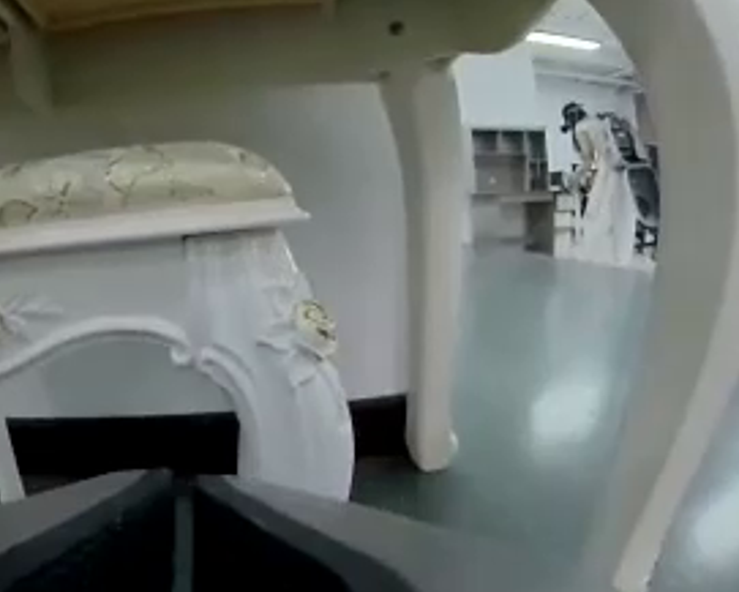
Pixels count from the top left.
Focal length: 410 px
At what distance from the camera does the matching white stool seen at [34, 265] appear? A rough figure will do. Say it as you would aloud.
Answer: Thirteen centimetres.
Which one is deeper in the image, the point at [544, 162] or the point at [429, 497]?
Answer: The point at [544, 162].
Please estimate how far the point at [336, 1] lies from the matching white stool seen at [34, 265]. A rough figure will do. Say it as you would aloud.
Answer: Forty-four centimetres.
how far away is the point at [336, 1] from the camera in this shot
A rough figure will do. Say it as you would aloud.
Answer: Forty-one centimetres.
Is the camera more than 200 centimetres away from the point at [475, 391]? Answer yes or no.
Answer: No.
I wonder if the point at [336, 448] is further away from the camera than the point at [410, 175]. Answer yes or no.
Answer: No.
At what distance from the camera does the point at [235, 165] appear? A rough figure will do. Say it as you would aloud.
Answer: Sixteen centimetres.
